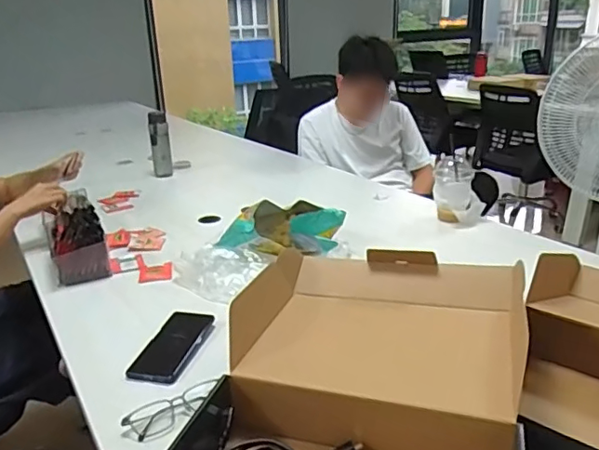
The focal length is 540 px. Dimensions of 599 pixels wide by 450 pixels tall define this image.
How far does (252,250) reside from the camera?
1084mm

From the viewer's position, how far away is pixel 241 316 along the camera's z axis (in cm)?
68.7

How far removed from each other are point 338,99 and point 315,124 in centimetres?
12.2

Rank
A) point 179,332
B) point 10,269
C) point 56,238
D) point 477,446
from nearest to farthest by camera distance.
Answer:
point 477,446
point 179,332
point 56,238
point 10,269

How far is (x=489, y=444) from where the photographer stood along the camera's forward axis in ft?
1.85

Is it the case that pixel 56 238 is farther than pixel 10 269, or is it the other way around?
pixel 10 269

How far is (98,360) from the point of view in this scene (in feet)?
2.62

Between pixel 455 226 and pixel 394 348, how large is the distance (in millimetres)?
677

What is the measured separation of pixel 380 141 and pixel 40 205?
122.4 cm

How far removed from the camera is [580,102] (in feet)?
4.63

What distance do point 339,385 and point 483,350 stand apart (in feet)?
0.62

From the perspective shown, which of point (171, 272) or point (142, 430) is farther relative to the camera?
point (171, 272)

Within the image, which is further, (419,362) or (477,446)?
(419,362)

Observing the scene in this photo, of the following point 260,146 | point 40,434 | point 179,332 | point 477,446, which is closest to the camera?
point 477,446

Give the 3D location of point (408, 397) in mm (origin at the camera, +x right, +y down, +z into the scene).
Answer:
(123, 194, 607)

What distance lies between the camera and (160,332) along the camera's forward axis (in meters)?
0.87

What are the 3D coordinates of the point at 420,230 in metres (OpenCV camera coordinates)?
(0.298, 0.013, 1.326)

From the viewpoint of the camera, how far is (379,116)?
6.648 feet

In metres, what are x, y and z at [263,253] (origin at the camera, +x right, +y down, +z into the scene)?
(-0.072, 0.057, 1.090)

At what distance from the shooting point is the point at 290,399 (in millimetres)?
631

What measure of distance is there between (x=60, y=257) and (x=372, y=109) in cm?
129.9

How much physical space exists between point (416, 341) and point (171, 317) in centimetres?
41.8

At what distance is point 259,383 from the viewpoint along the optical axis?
641 millimetres
